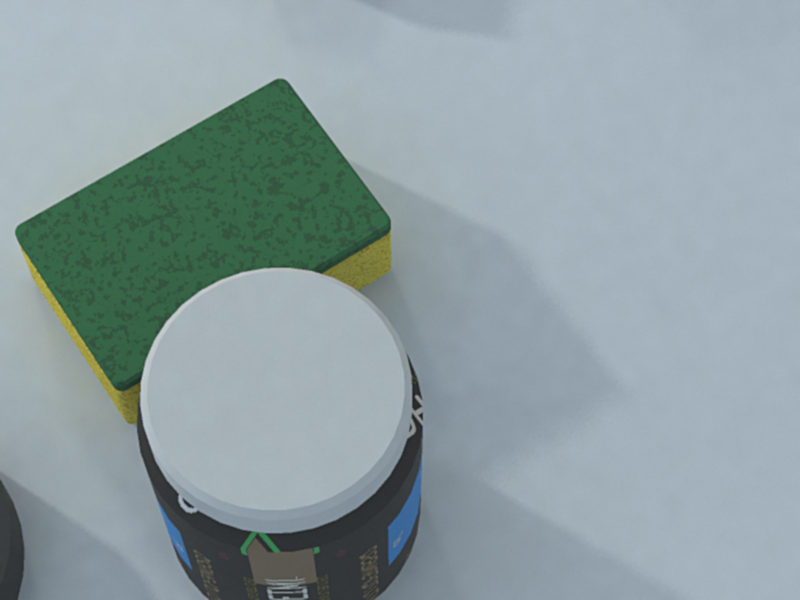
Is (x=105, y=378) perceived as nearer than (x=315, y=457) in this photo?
No

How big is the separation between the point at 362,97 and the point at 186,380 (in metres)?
0.187

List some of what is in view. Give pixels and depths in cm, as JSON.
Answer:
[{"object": "jar", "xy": [283, 439], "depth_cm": 51.1}]

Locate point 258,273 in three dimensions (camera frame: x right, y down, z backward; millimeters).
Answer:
(-39, -7, -531)

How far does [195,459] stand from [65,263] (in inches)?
4.91

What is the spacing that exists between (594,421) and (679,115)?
0.119 meters

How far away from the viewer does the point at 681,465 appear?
0.618m

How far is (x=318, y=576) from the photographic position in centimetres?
54.3

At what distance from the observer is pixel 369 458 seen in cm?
50.8

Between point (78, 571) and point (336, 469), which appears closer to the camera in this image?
point (336, 469)

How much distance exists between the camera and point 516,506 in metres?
0.612

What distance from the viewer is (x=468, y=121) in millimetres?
671

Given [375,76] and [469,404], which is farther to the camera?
[375,76]

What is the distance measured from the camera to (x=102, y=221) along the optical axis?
2.017 feet

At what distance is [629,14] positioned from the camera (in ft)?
2.260

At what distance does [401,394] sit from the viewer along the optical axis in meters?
0.516

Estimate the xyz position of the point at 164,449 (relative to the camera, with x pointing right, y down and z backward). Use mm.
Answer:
(-62, 39, -510)
